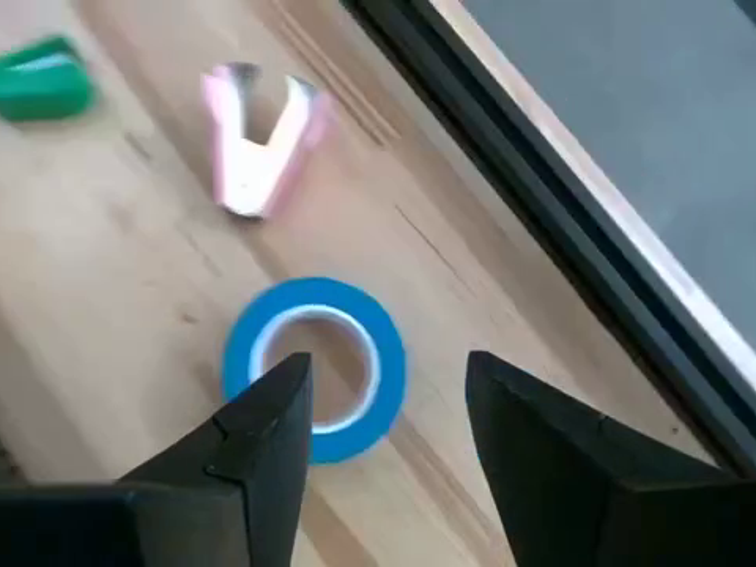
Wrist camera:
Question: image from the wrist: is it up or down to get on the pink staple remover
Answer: Up.

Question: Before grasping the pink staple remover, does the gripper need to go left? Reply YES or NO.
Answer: YES.

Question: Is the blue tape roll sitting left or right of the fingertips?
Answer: Left.

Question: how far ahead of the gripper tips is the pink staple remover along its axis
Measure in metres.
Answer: 0.095 m.

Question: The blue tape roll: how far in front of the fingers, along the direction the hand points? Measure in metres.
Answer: 0.061 m.

